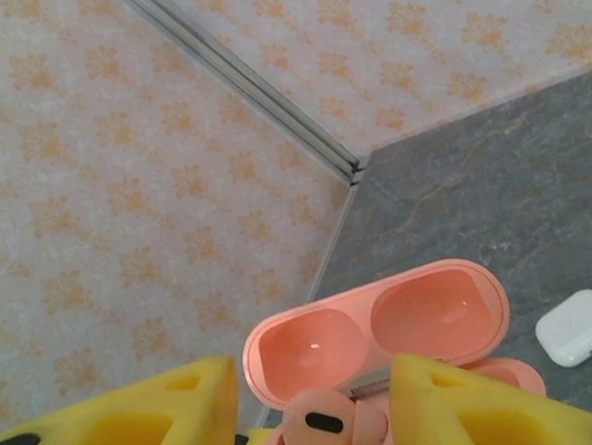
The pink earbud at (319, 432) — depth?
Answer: 0.104 meters
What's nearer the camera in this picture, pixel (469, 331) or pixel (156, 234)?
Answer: Pixel (469, 331)
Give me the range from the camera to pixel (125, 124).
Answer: 0.695 meters
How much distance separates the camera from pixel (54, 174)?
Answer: 0.637 meters
